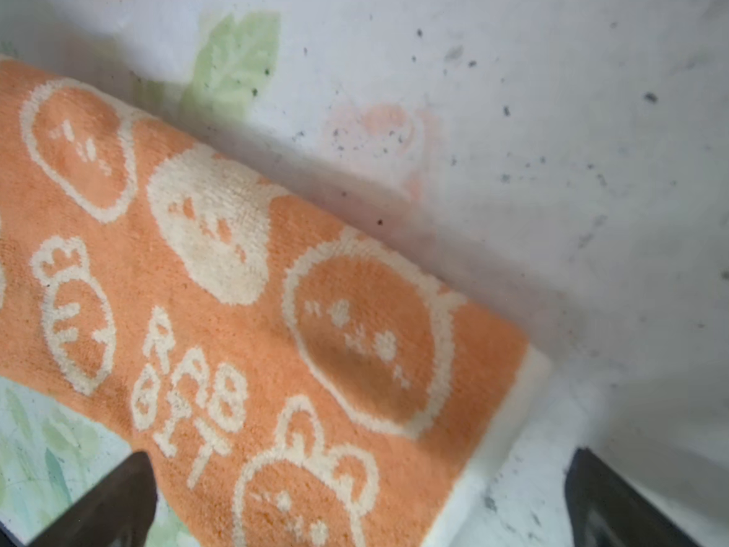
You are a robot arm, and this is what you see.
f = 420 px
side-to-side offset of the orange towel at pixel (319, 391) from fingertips left 1.1cm
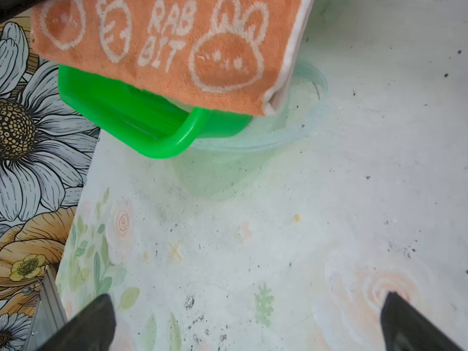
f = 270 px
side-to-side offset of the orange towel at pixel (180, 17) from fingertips left 4.8cm
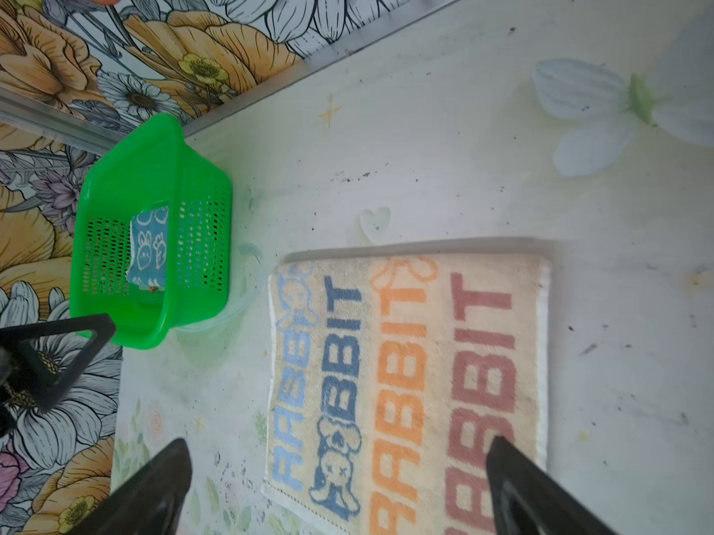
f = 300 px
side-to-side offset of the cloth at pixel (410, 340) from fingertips right 6.4cm
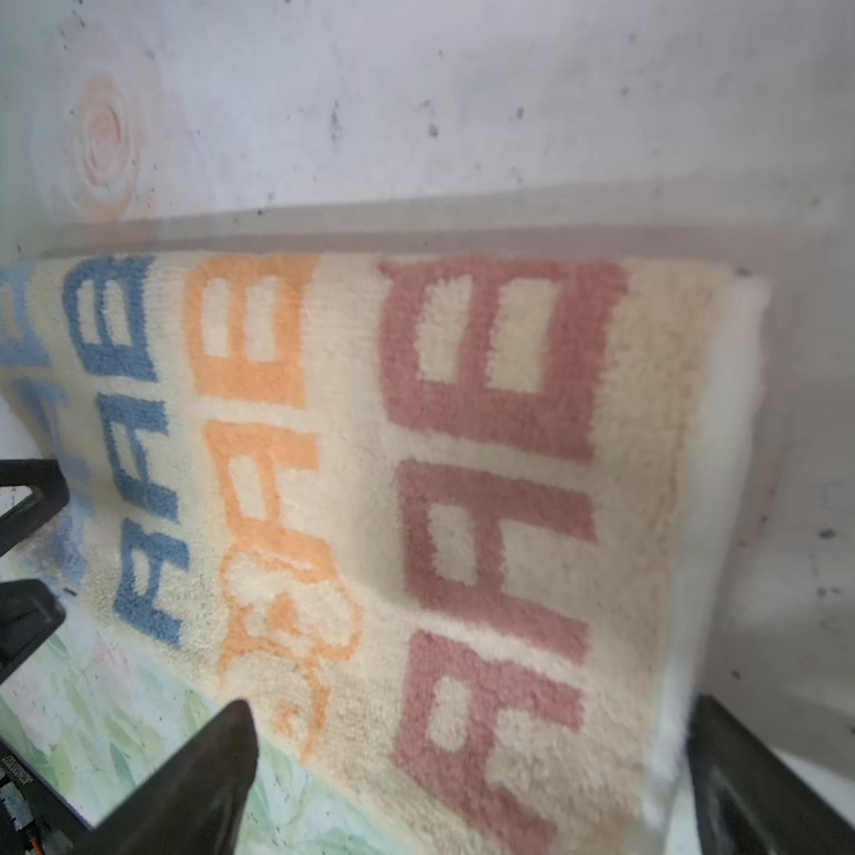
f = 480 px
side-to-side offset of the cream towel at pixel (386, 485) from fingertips left 1.7cm
